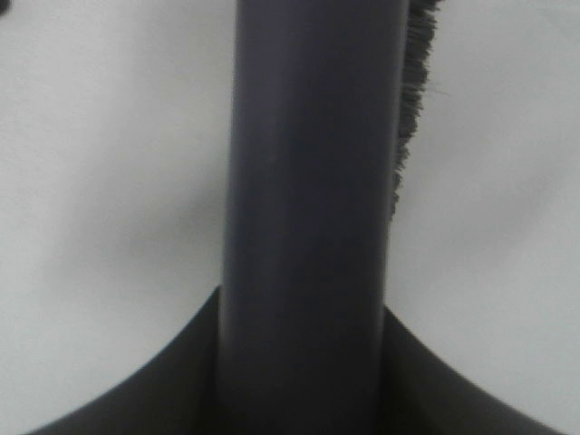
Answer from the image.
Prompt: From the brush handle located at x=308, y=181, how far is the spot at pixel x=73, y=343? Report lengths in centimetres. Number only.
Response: 12.1

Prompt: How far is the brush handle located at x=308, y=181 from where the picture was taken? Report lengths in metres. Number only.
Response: 0.080

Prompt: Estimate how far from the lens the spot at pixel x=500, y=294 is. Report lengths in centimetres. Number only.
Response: 19.3

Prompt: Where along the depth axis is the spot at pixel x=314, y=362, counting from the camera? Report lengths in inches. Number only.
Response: 3.2

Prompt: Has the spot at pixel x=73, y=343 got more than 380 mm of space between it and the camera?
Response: No

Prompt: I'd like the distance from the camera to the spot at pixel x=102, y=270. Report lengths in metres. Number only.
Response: 0.152

